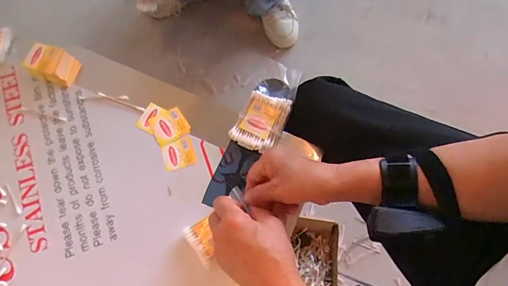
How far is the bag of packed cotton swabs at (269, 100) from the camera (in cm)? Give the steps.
Endpoints: (277, 61), (248, 149)
Real size ≈ 13.0 cm
Apparent size = √((277 - 248)² + (149 - 61)²) = 93 px
Focal length ≈ 340 px
Depth = focal length × real size / apparent size = 340 × 13.0 / 93 = 47.5 cm
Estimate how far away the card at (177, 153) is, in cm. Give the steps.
Endpoints: (162, 157), (194, 148)
Real size ≈ 4.5 cm
Apparent size = √((194 - 162)² + (157 - 148)²) = 33 px
Depth = focal length × real size / apparent size = 340 × 4.5 / 33 = 46.4 cm
